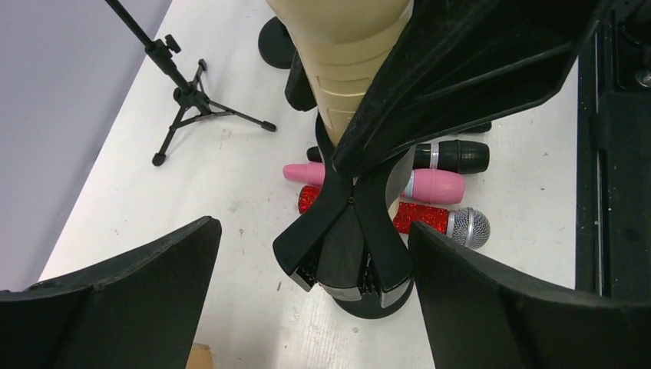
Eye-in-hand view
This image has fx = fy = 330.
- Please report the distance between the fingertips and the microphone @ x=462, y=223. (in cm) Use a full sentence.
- Distance from the claw tips to the microphone @ x=462, y=223 is estimated at 28.1 cm.
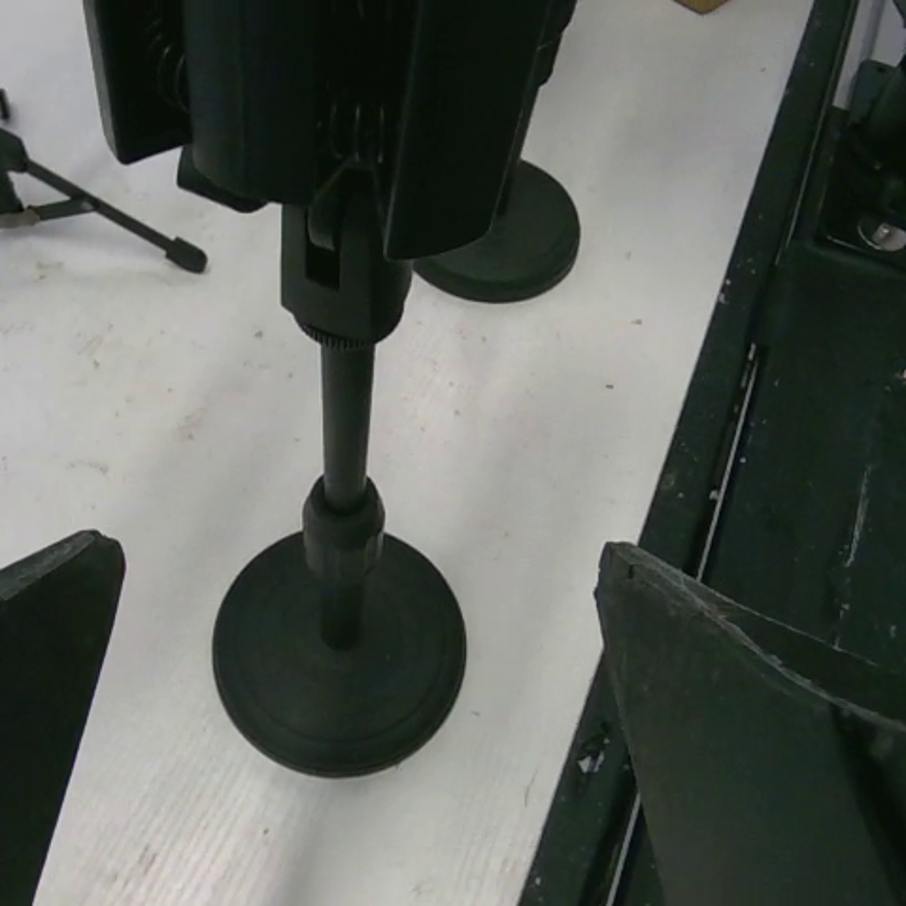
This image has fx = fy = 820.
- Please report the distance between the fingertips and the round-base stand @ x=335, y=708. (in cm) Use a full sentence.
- Distance from the claw tips to the round-base stand @ x=335, y=708 is estimated at 21.1 cm.
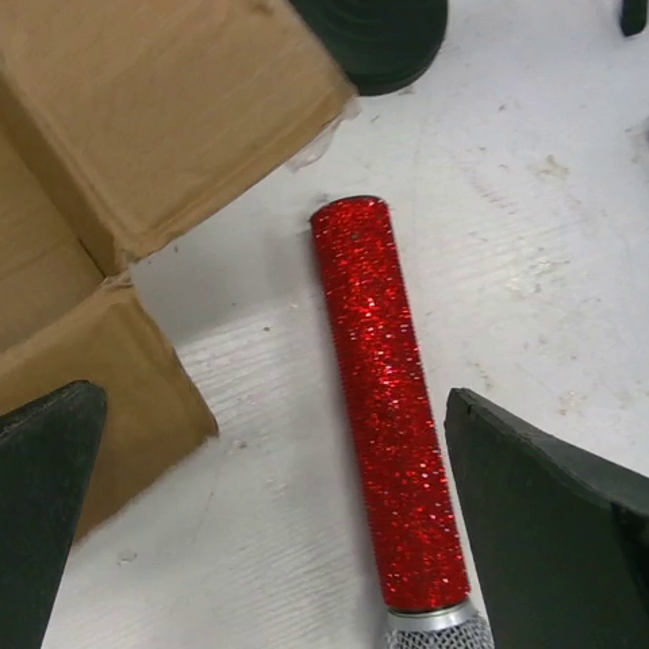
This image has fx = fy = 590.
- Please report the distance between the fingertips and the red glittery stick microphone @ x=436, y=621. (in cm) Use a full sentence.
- Distance from the claw tips to the red glittery stick microphone @ x=436, y=621 is estimated at 15.3 cm.
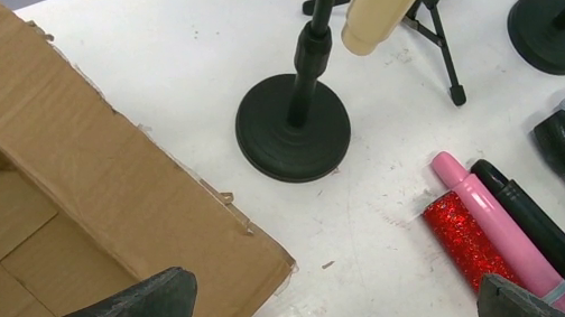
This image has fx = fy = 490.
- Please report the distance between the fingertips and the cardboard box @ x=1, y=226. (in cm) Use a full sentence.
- Distance from the claw tips to the cardboard box @ x=1, y=226 is estimated at 36.5 cm.
